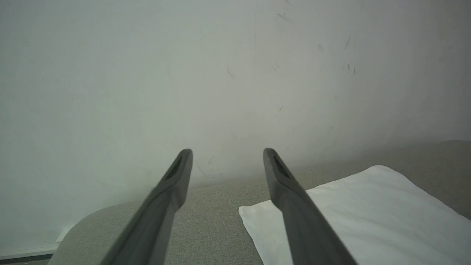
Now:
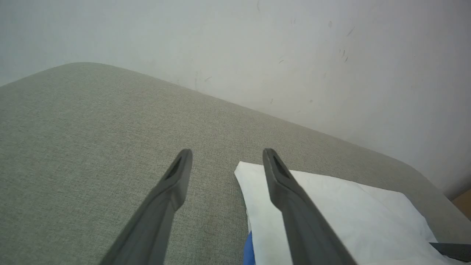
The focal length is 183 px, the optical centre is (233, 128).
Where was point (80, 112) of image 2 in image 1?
out of view
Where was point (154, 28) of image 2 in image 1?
[142, 139]
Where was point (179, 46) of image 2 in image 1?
[176, 144]
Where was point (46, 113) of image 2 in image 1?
out of view
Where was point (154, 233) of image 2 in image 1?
on the gripper
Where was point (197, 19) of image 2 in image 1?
[182, 113]
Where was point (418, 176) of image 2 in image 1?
out of view
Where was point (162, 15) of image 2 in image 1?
[144, 125]
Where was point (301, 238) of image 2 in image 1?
on the gripper
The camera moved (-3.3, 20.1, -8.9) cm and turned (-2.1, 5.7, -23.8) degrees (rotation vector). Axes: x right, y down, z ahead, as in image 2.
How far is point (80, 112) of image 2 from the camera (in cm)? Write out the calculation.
Match in image 1: out of view, so can't triangulate
Depth: about 26.7 cm
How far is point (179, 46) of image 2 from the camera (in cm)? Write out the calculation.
Match in image 1: (176, 144)
Lens distortion: small
Without the rotation = (176, 144) rotated by (2.1, -5.7, 23.8) degrees = (156, 109)
Shift in y = 109 - 46 = 63 px
Pixels from centre = 109 - 128 = -19 px
Depth = (focal length * move down - pixels from centre * move ahead) / shift = (183 * 20.1 - (-19) * (-8.9)) / 63 = (3678.3 - 169.1) / 63 = 3509.2 / 63 = 55.7 cm
